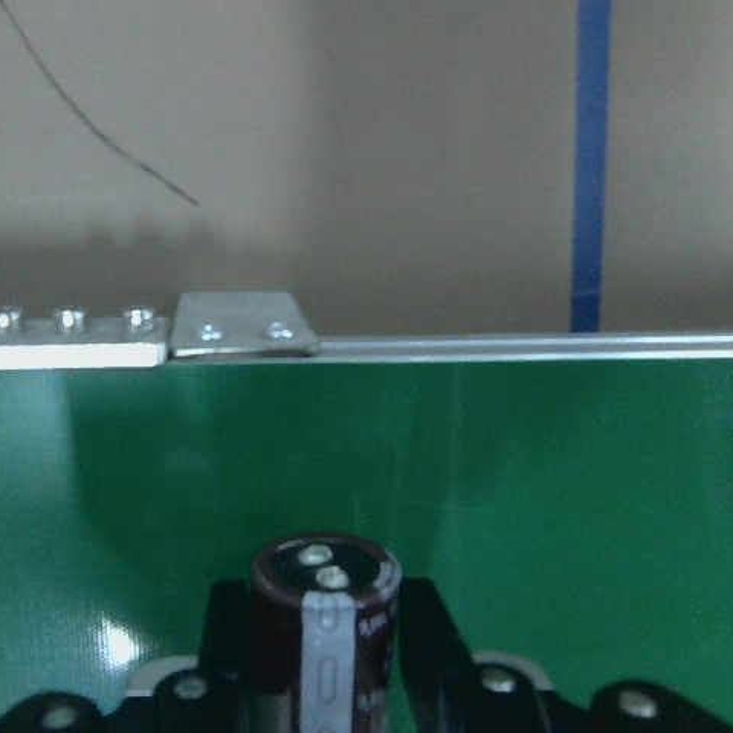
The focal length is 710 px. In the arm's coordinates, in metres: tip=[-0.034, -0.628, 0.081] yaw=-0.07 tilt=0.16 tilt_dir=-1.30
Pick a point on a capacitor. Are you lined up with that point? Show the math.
Capacitor: at (312, 587)
Spot straight below the gripper: (321, 622)
Error right in the image ≈ -0.005 m
Error up in the image ≈ 0.023 m
Image right, in the arm's axes = (cos(yaw), sin(yaw)) = (cos(-0.07), sin(-0.07)) = (0.998, -0.070)
Image up, in the arm's axes = (-sin(yaw), cos(yaw)) = (0.070, 0.998)
Move = error right · image right + error up · image up = -0.005 · (0.998, -0.070) + 0.023 · (0.070, 0.998) = (-0.003, 0.023) m
Goal = tip + move = (-0.034, -0.628) + (-0.003, 0.023) = (-0.037, -0.605) m
Distance to move = √((-0.003)² + 0.023²) = 0.023 m
Lined up (within 0.02 m)? 0.023 ≥ 0.02, so no
